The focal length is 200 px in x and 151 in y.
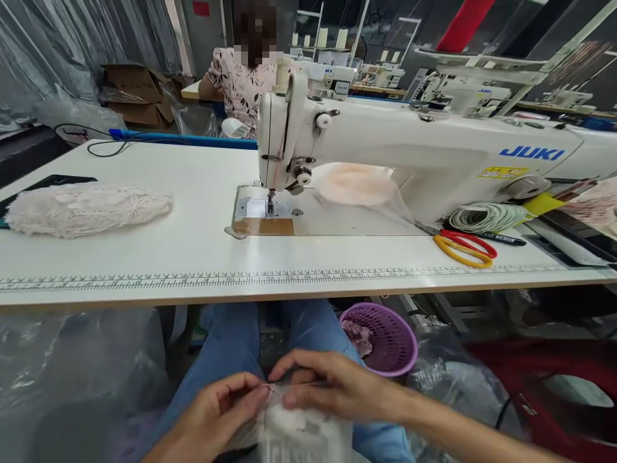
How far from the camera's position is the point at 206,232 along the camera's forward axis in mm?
300

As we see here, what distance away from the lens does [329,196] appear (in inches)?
16.57

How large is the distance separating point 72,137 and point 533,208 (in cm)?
249.0

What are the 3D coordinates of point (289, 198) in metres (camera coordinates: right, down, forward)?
(-0.040, -0.089, 0.404)

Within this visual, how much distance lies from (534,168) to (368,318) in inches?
35.12

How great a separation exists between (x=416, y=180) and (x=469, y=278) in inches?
8.96

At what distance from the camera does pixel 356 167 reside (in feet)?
1.534

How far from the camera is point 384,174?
48.0 centimetres

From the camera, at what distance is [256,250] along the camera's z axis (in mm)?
294

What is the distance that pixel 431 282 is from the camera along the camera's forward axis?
0.317 metres

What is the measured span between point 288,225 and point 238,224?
84mm

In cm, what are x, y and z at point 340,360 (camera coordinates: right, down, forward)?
(3.1, 17.5, 21.2)

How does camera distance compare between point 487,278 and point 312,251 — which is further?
point 487,278

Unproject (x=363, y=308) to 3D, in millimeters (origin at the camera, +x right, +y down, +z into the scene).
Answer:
(234, 444, 911)

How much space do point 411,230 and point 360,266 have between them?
0.524 ft

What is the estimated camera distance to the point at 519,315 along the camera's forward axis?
3.837 feet

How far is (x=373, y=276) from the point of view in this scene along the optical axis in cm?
30.2

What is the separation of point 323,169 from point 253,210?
0.688ft

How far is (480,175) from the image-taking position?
0.320m
